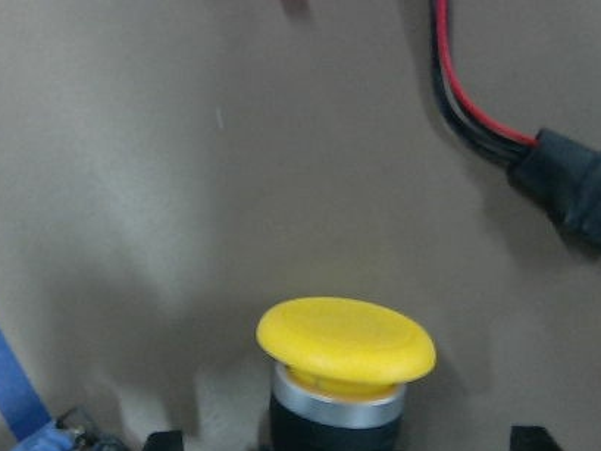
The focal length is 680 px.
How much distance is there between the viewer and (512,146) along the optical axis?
0.540ft

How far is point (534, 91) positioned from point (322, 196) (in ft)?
0.189

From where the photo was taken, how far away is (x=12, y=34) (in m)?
0.154

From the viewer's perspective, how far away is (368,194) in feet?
0.548

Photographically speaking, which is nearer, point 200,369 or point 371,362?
point 371,362

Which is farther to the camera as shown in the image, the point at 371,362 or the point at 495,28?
the point at 495,28

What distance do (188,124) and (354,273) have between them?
5.5 centimetres

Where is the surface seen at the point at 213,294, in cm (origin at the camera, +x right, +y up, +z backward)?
(-2.1, -1.7, -16.7)

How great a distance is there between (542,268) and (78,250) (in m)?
0.115

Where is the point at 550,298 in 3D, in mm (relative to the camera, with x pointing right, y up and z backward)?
(63, -19, -175)

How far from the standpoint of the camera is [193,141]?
0.530 ft

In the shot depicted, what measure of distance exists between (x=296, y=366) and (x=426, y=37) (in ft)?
0.274

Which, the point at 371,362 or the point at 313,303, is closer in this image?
the point at 371,362

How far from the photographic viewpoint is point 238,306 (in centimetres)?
16.8

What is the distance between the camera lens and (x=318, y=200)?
0.545 ft

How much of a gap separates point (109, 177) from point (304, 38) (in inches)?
2.23

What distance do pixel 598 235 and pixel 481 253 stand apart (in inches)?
1.08

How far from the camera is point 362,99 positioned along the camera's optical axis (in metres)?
0.164

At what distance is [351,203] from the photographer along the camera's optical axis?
167mm

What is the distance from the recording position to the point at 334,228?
167mm

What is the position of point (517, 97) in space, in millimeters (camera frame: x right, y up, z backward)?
(53, 31, -167)
